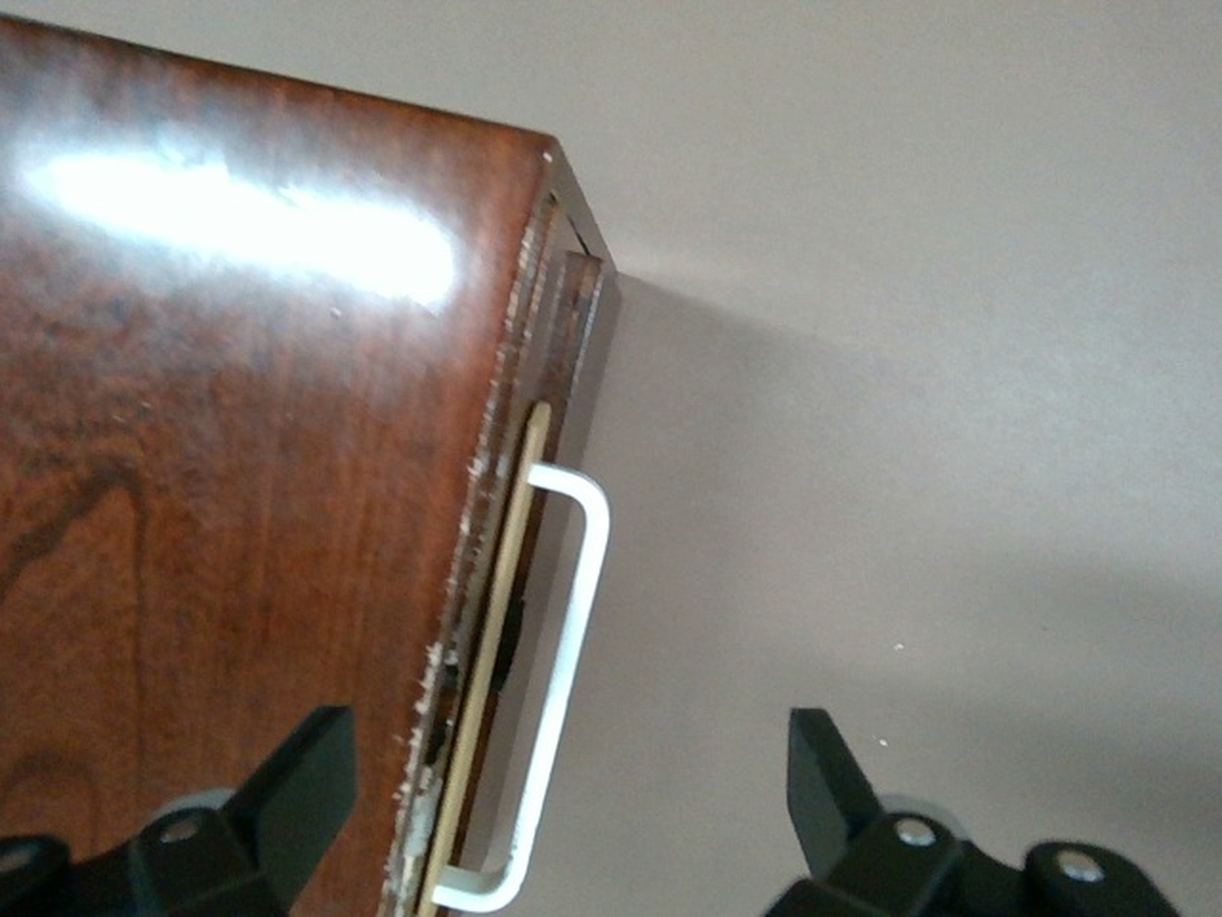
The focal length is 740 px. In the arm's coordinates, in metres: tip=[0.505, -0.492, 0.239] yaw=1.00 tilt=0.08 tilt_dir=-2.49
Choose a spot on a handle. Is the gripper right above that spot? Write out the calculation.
Handle: at (568, 631)
Spot straight below the gripper: (632, 551)
Gap right in the image ~ -0.014 m
Gap up in the image ~ 0.000 m
Image right, in the arm's axes = (cos(yaw), sin(yaw)) = (cos(1.00), sin(1.00)) = (0.540, 0.841)
Image up, in the arm's axes = (-sin(yaw), cos(yaw)) = (-0.841, 0.540)
Move = gap right * image right + gap up * image up = -0.014 * (0.540, 0.841) + 0.000 * (-0.841, 0.540) = (-0.008, -0.012) m
Target = tip + move = (0.505, -0.492) + (-0.008, -0.012) = (0.497, -0.504) m
Length of the move = sqrt((-0.008)**2 + (-0.012)**2) = 0.014 m
Lined up (within 0.02 m)? 0.014 < 0.02, so yes
